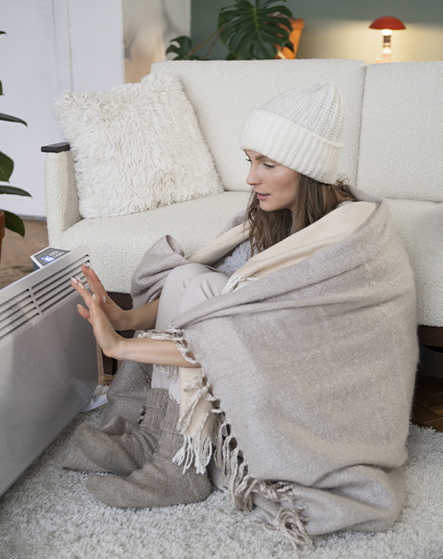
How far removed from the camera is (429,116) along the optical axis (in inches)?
69.7

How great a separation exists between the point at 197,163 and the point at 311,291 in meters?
1.00

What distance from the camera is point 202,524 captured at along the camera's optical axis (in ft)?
3.34

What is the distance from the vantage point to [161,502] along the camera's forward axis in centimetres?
105

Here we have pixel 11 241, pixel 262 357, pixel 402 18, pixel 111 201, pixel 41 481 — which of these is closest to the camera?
pixel 262 357

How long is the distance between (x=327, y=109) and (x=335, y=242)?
28cm

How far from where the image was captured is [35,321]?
43.0 inches

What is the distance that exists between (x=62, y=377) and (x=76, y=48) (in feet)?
8.53

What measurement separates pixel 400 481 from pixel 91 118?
4.25ft

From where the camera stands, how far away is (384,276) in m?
1.07

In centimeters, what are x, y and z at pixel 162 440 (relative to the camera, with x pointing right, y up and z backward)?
(-12, -33, -110)

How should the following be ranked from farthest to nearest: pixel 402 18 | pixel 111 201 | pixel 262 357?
pixel 402 18 → pixel 111 201 → pixel 262 357

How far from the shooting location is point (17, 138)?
3451 millimetres

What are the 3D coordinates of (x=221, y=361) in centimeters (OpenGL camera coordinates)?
(0, -15, -97)

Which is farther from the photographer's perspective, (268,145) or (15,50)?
(15,50)

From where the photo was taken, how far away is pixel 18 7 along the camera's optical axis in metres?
3.22

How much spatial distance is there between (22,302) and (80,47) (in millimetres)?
2608

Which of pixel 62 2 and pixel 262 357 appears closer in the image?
pixel 262 357

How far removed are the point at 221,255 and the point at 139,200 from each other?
1.45 feet

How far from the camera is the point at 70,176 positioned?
5.46 feet

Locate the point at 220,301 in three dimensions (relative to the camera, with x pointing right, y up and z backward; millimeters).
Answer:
(-2, -40, -993)

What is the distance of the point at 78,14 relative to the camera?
316cm

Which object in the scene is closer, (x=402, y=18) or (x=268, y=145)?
(x=268, y=145)
